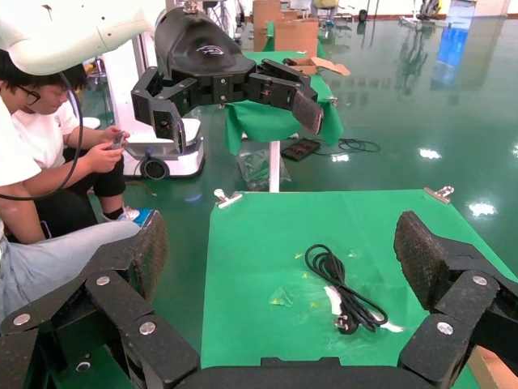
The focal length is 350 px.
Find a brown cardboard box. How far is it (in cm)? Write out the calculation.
Position in the image: (295, 32)
Edge pixels: (275, 38), (317, 38)
Apparent size = 317 − 275 = 42 px
Actual size ≈ 31.6 cm
Depth = focal length × actual size ÷ apparent size = 350 × 31.6 ÷ 42 = 263.3 cm
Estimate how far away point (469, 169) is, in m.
2.430
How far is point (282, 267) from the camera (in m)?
0.713
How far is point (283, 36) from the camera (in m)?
2.628
